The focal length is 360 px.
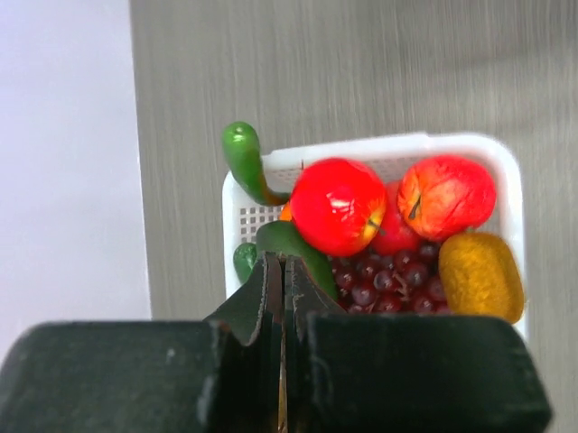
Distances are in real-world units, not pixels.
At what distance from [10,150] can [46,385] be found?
0.508 metres

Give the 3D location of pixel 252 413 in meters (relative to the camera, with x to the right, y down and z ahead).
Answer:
(-0.006, 0.033, 0.059)

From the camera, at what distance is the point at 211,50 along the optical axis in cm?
49.4

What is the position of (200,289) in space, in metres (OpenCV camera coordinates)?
(-0.135, 0.106, 0.531)

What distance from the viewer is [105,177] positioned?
1.719 ft

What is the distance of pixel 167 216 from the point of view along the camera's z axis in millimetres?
554

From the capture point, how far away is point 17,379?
1.20 inches

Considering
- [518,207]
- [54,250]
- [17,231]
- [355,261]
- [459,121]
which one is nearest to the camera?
[518,207]

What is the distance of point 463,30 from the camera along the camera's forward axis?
13.64 inches

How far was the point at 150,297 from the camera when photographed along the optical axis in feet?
1.916

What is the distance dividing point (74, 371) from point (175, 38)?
588 mm

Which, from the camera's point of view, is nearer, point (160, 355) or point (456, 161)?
point (160, 355)

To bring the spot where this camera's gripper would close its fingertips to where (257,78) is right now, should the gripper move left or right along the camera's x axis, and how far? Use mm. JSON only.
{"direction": "left", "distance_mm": 38}

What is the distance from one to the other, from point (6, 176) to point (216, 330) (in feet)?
1.661

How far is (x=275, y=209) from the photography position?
0.395m

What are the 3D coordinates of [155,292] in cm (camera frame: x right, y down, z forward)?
(-21.9, 12.1, 57.7)

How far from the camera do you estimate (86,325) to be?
3.4cm

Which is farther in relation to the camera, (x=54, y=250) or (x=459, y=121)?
(x=54, y=250)

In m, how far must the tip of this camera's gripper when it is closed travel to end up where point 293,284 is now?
0.044

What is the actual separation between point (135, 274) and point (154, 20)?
398 mm

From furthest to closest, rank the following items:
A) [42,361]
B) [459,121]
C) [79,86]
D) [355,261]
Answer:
[79,86]
[459,121]
[355,261]
[42,361]

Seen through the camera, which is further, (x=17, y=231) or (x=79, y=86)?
(x=79, y=86)

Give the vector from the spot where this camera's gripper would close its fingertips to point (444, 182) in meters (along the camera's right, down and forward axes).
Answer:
(0.111, -0.043, 0.095)

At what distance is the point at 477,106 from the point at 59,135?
50.7 centimetres

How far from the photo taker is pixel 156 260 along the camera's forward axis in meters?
0.571

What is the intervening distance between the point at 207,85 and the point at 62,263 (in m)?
0.312

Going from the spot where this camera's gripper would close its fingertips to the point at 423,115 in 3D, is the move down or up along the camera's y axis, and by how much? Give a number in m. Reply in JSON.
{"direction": "up", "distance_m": 0.127}
